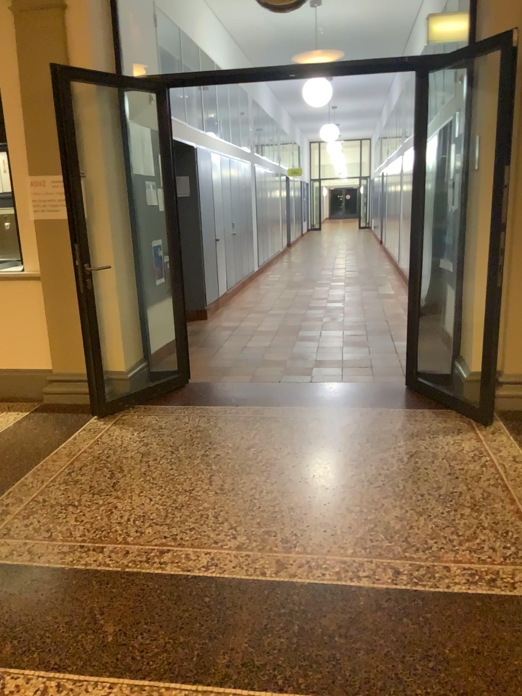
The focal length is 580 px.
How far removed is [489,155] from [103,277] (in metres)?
2.72

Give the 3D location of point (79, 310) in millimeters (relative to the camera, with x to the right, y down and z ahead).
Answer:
(-1309, -220, 4168)

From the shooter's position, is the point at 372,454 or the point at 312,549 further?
the point at 372,454

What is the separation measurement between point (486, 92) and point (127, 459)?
2974mm

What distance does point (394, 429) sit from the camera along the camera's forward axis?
3.62 metres

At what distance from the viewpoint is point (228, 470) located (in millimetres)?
3188

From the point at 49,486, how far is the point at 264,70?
3248mm

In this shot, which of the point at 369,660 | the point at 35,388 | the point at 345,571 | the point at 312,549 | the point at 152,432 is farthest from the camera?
the point at 35,388

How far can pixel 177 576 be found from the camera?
2.29 metres

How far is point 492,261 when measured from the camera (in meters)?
3.79

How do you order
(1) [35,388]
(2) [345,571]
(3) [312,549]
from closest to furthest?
1. (2) [345,571]
2. (3) [312,549]
3. (1) [35,388]

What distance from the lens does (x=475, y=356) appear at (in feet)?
13.2

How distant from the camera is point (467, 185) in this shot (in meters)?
3.88

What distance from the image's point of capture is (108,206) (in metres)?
4.16

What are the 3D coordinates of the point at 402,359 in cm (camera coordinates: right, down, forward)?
(122, 16, 493)

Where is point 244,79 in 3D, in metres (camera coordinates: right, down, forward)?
(-0.11, -1.94, 4.27)

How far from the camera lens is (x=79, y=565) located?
7.79 ft

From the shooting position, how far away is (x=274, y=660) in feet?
6.07

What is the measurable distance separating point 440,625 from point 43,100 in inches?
158

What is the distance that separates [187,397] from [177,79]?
7.75ft

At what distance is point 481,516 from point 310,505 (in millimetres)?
780

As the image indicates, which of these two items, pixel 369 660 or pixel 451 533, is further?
pixel 451 533

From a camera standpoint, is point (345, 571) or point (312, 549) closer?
point (345, 571)
